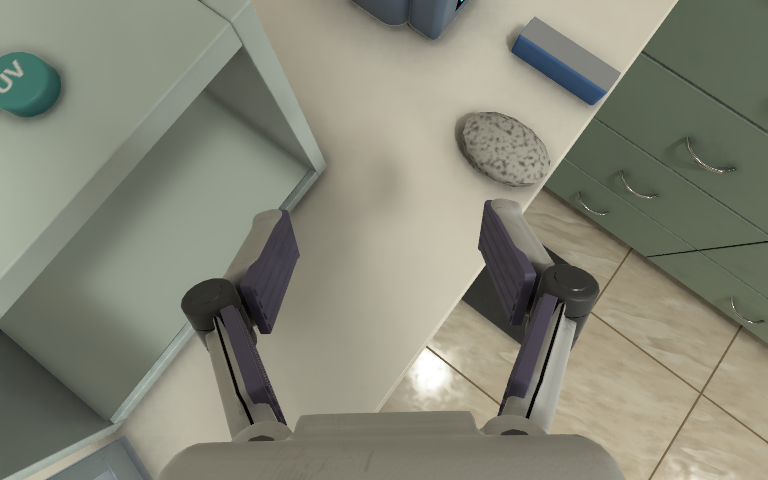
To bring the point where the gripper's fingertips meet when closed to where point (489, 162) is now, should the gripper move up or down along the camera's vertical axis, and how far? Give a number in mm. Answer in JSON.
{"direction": "up", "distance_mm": 62}

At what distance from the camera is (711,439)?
1.002m

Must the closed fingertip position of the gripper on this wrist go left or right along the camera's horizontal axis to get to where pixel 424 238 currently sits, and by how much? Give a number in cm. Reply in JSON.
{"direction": "right", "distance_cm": 3.3}

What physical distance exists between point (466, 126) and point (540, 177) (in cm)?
7.4

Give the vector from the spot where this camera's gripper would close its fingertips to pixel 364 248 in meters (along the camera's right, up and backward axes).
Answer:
(-0.018, -0.008, -0.146)

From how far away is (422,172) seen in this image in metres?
0.292

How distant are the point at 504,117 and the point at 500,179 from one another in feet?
0.166

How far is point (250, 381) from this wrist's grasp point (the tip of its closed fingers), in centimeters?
7.6

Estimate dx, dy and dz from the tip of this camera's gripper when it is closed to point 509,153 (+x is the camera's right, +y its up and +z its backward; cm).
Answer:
(9.9, 6.8, -13.0)

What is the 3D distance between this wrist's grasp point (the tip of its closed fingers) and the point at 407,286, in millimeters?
148

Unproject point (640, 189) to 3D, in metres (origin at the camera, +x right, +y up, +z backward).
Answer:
(0.593, 0.117, -0.772)

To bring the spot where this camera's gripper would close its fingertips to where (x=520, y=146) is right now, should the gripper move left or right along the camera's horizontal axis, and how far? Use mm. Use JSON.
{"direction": "right", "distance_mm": 108}

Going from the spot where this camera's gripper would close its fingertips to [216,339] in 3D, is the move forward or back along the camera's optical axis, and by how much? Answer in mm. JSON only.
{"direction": "back", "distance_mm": 43}

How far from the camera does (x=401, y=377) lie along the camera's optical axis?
0.877 ft

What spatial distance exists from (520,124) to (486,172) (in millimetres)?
46

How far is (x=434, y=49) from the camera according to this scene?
0.310m

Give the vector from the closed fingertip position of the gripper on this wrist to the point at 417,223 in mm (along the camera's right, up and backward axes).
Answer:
(27, 13, -149)

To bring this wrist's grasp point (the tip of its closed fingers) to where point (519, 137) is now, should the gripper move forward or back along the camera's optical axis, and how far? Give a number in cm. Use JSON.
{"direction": "forward", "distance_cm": 13.2}

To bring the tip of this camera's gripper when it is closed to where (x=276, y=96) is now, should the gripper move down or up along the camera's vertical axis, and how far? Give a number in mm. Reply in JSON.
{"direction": "up", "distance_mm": 74}

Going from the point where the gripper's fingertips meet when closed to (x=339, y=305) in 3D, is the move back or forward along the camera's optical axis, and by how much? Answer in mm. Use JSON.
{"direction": "forward", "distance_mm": 139}
